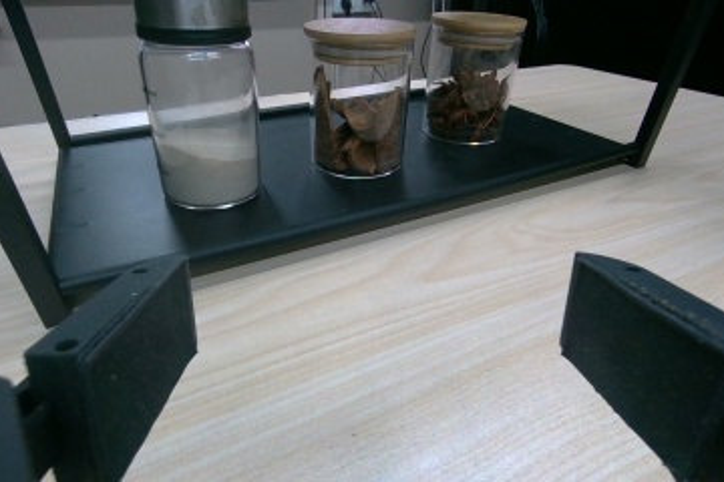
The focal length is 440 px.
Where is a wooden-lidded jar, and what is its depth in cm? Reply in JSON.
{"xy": [360, 45], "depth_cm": 23.9}
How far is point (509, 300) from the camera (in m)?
0.200
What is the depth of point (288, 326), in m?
0.185
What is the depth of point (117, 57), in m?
1.373
